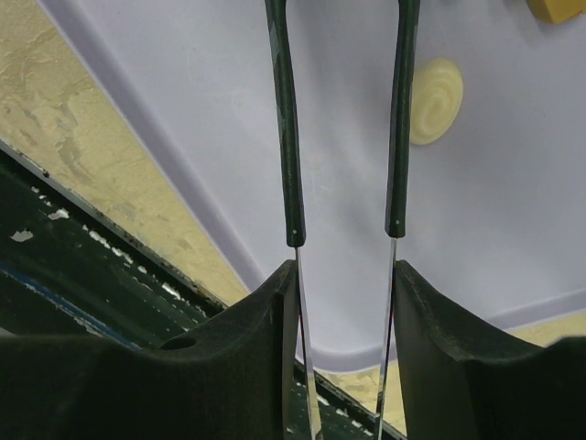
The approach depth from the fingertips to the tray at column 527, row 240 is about 52 millimetres.
